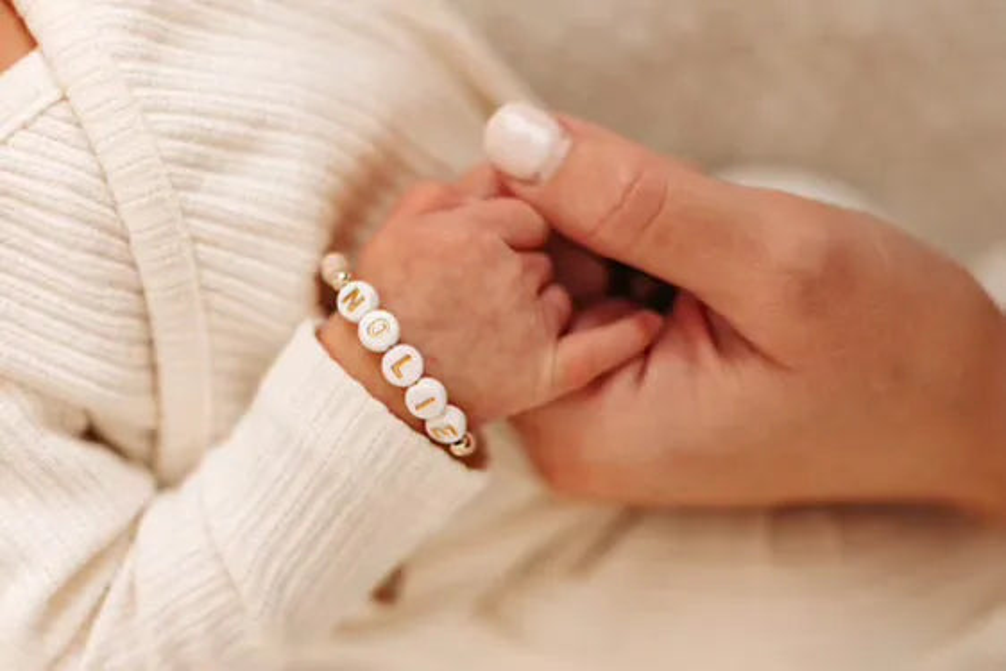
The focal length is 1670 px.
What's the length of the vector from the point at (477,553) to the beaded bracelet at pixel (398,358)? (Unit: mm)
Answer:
~61 mm
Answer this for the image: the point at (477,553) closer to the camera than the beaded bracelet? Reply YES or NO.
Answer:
NO
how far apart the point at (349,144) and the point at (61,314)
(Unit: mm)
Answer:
~57 mm
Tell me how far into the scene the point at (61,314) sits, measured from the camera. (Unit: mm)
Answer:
~272 mm
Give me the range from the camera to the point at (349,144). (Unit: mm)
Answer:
~290 mm
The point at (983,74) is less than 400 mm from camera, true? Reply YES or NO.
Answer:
YES
